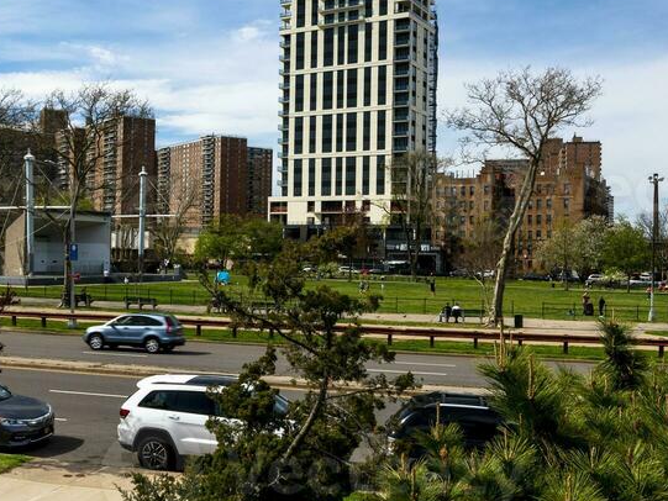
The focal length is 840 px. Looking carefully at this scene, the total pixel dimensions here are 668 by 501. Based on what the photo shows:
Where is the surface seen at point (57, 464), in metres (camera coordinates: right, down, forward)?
(-4.84, 3.71, 14.22)

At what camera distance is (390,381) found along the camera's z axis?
584cm

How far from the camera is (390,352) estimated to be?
546cm

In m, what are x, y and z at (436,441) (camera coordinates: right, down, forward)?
(0.44, 0.86, 3.92)

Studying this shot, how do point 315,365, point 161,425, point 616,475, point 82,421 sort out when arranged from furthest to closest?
point 82,421 → point 161,425 → point 315,365 → point 616,475

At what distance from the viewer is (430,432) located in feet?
13.4

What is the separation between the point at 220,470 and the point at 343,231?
178cm

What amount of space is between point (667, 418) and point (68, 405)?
58.6 ft

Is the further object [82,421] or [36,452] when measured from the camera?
[82,421]

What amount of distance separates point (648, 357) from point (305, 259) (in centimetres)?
198

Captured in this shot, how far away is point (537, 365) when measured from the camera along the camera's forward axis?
3.91m

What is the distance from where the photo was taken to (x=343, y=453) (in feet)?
18.2

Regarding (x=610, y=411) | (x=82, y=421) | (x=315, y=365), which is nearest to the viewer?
(x=610, y=411)

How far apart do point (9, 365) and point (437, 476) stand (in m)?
23.5

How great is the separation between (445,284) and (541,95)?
40.4m

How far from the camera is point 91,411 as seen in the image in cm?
1898

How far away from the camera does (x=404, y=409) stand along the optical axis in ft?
19.1

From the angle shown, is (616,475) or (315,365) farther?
(315,365)

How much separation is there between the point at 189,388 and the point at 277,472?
9496 mm

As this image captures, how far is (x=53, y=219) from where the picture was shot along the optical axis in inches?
2335

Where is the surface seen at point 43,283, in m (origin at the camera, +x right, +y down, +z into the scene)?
(-20.98, 2.34, 58.44)

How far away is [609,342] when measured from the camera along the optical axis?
15.5 ft
